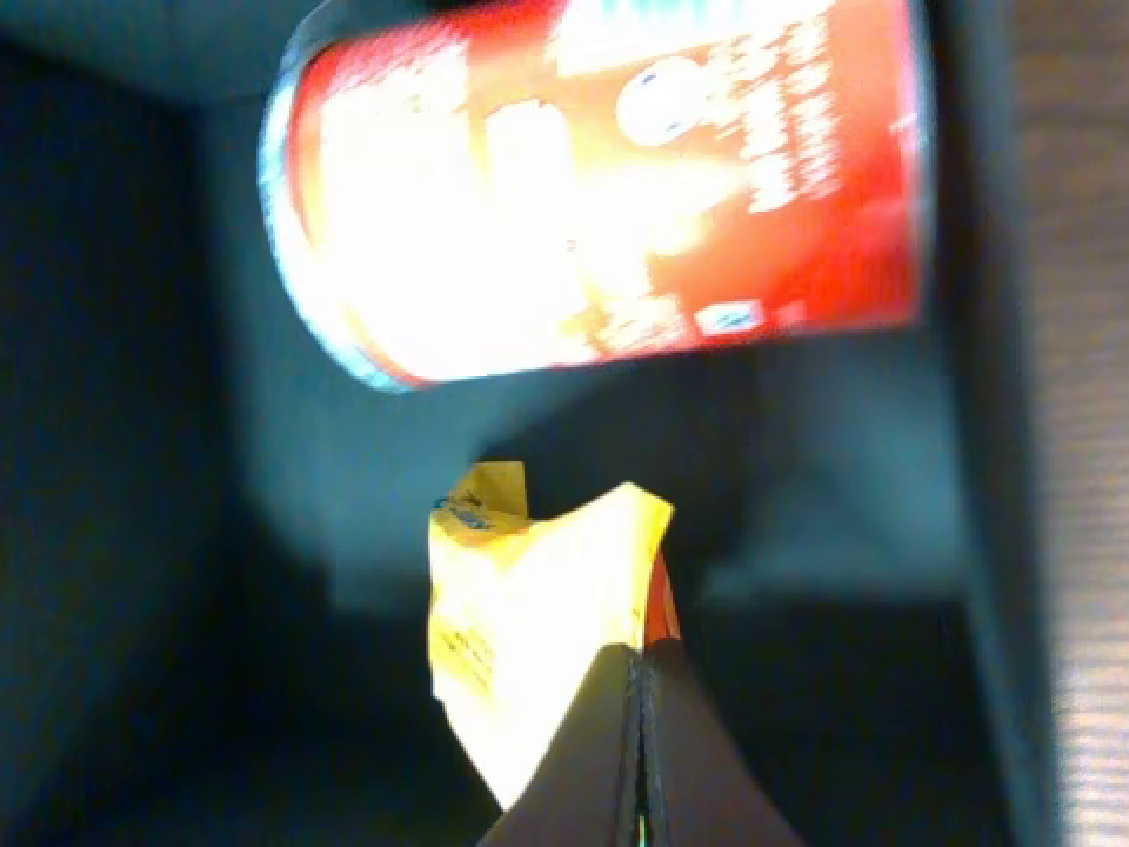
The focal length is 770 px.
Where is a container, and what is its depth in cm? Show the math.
Pixel: (582, 184)
Endpoints: (262, 195), (927, 195)
Size in the image = 927 − 262 = 665 px
True size ≈ 10.3 cm
Depth = focal length × true size ÷ size in the image = 770 × 10.3 ÷ 665 = 11.9 cm
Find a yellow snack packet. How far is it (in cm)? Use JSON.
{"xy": [539, 579], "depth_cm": 12.0}
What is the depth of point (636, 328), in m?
0.13
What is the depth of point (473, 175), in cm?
11.6
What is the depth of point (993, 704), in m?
0.16
